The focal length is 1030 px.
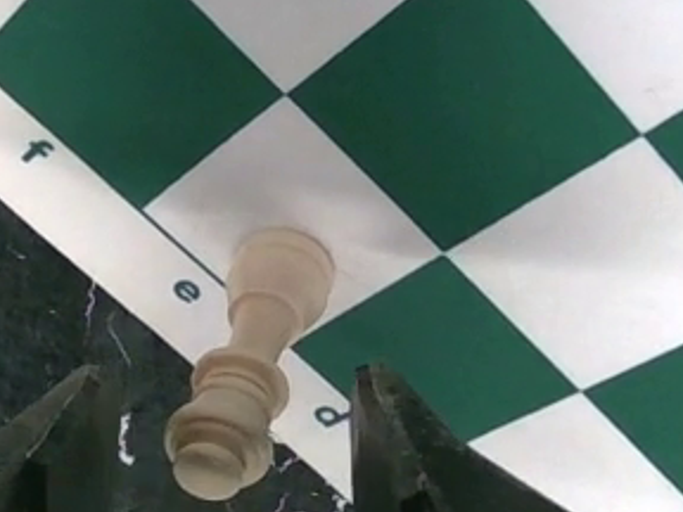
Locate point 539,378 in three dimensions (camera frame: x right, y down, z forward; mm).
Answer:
(34, 21, 182)

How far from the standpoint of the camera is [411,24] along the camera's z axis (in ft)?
0.479

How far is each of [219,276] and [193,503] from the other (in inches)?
2.70

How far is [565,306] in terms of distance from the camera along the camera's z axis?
6.74 inches

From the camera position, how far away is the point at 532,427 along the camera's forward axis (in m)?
0.190

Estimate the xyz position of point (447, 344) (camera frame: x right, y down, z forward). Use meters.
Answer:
(0.018, 0.016, 0.181)

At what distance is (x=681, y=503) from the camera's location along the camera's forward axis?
19.4 centimetres

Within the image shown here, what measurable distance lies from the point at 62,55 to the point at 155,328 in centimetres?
5.6

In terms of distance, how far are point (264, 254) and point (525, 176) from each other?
0.146 ft

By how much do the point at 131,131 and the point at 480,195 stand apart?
57 mm

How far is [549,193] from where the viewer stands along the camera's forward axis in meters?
0.159

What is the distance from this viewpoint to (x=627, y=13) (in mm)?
139

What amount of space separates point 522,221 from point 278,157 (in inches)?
1.56

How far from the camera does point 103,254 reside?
18.4 centimetres

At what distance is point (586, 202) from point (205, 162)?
0.199 feet

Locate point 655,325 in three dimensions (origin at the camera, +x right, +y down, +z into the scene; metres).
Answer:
(0.051, 0.011, 0.170)

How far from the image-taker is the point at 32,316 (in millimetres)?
200

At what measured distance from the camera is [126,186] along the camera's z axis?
174 millimetres
